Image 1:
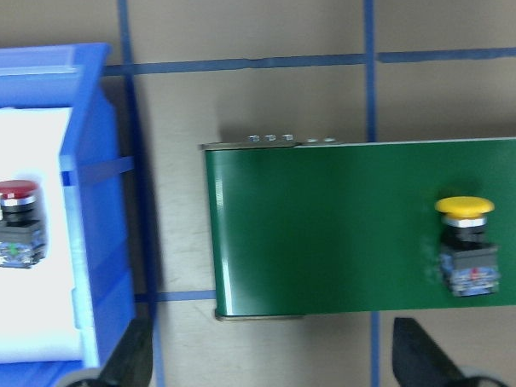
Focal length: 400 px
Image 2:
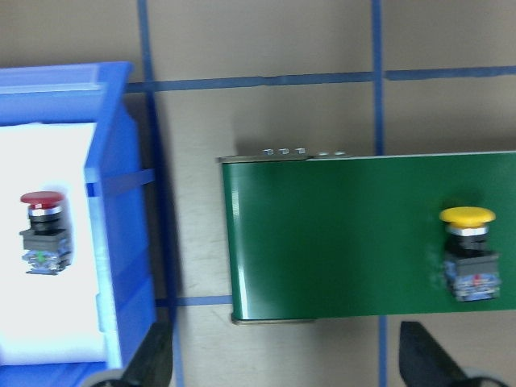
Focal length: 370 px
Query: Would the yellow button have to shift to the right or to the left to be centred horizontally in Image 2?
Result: left
